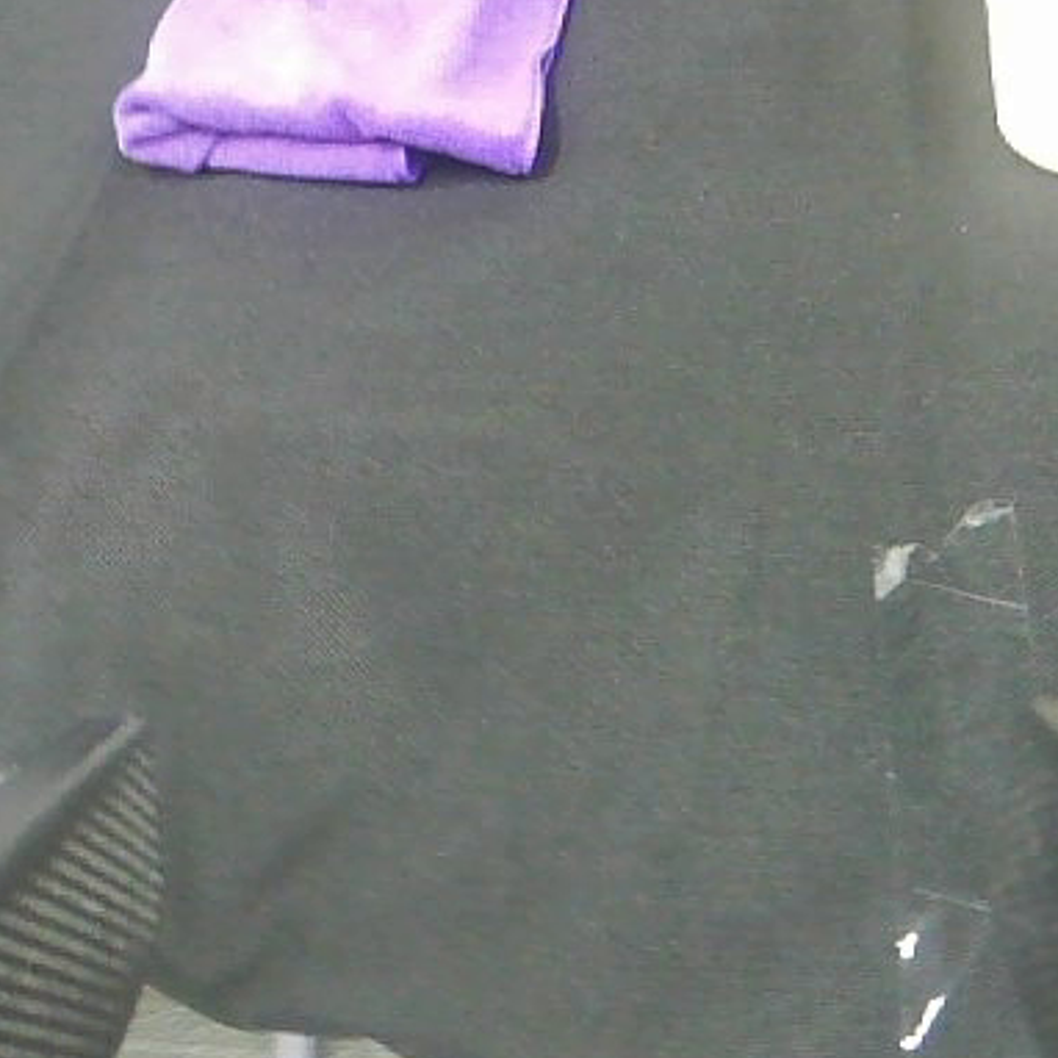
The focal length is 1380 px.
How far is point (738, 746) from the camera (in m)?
0.39
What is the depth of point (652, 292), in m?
0.49
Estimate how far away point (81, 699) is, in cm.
41.8
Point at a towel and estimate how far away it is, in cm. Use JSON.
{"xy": [339, 42], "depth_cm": 57.8}
